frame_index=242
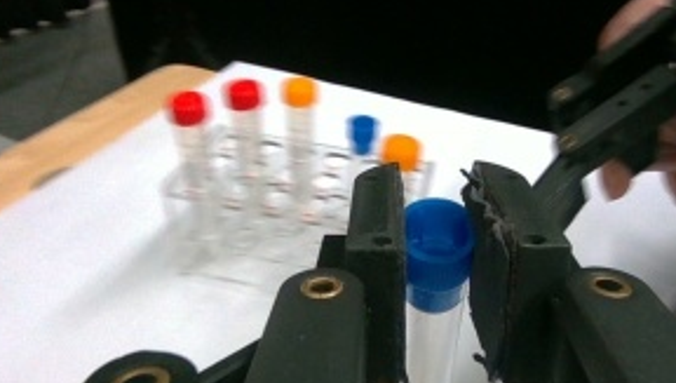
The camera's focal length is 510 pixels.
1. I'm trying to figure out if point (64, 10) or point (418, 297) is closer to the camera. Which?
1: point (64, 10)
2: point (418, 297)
2
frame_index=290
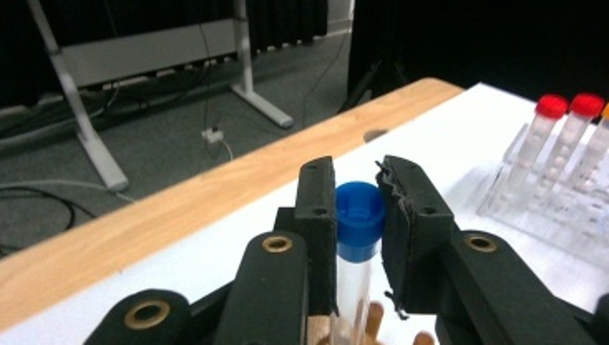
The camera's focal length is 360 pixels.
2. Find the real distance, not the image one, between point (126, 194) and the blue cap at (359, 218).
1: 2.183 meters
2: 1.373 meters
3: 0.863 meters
2
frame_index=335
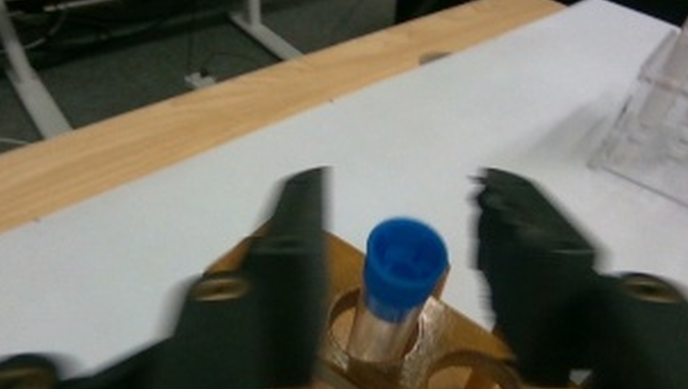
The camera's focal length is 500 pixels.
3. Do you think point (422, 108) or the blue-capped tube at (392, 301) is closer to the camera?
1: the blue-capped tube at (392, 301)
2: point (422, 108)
1
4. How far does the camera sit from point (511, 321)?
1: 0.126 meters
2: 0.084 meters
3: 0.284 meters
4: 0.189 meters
2
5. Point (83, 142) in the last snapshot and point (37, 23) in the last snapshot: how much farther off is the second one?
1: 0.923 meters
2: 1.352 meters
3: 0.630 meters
2
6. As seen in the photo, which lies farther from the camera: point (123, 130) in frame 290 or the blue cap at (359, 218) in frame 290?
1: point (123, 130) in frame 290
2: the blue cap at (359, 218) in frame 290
1
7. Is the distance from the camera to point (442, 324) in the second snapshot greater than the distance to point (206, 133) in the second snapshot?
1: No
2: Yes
1
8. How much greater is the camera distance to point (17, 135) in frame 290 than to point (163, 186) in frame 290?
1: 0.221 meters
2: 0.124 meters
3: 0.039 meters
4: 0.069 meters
1
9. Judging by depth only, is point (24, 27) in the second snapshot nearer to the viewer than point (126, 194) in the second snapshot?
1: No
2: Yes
1
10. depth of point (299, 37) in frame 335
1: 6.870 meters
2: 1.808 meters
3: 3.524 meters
2
